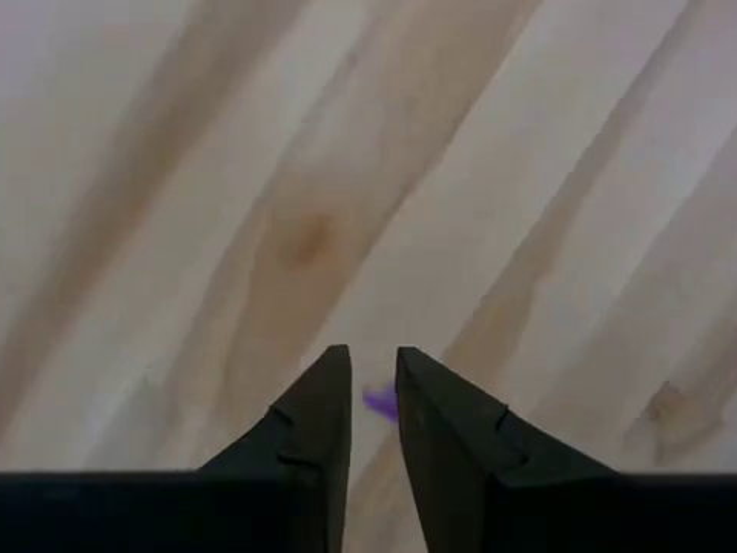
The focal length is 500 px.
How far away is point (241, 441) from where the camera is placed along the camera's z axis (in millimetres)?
63

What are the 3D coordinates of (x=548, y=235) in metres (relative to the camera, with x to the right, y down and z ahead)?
(0.064, -0.015, 0.184)

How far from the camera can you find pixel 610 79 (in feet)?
0.578

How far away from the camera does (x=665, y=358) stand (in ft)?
0.686

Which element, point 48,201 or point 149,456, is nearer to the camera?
point 48,201

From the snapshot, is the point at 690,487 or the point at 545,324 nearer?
the point at 690,487

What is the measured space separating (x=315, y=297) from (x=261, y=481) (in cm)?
13.4

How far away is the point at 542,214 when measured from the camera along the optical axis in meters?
0.181

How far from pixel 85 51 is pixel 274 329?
10.0 centimetres

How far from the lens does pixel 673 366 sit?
211mm

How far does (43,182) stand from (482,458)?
0.143 metres

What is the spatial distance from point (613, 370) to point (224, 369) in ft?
0.495

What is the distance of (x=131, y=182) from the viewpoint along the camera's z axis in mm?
145

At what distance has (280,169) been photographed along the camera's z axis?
6.12 inches

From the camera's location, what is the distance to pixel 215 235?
0.155 m

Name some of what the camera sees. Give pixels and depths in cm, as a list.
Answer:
- small purple trinket (378,403): 18.1 cm

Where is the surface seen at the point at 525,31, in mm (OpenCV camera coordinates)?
(51, -79, 165)

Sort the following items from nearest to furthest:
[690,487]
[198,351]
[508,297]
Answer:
[690,487] → [198,351] → [508,297]
